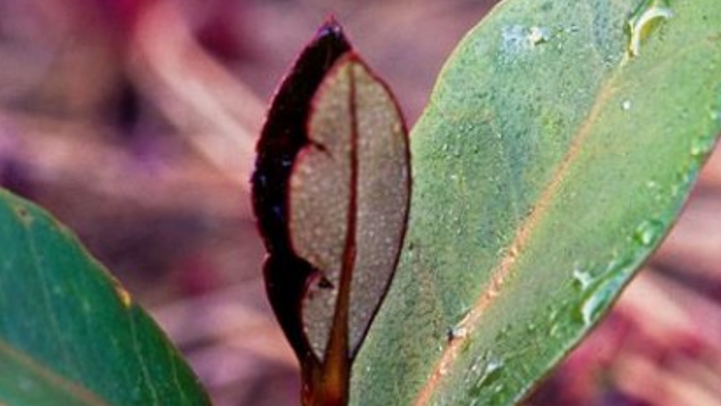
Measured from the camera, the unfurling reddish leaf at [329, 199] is eight inches away.
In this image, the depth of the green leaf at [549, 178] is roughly eight inches.
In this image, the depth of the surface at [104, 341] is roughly eight inches.
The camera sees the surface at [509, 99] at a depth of eight inches.
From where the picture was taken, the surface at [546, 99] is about eight inches away.
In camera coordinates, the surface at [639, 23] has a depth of eight inches.
